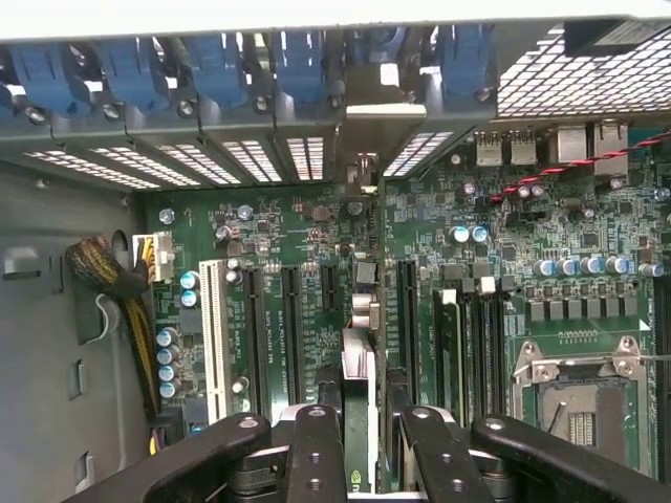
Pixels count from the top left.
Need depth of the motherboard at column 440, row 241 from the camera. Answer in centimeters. 22.3 cm
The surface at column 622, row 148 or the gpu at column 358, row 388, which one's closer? The gpu at column 358, row 388
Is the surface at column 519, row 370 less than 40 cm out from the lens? Yep
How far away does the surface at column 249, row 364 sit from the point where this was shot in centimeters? 22.0 cm
